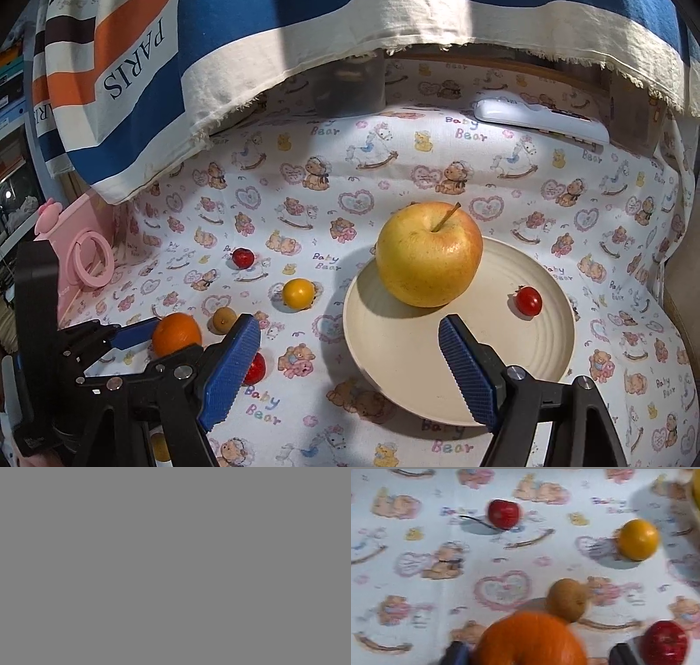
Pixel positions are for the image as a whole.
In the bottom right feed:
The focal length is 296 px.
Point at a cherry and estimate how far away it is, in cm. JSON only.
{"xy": [504, 514], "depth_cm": 21.0}
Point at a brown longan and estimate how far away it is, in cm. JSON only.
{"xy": [567, 601], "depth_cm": 15.3}
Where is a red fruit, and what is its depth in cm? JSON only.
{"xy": [665, 646], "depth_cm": 13.2}
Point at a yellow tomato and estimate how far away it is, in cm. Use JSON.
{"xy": [638, 539], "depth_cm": 18.5}
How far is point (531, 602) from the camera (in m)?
0.175
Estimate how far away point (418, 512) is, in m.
0.240
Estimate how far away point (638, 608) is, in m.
0.171
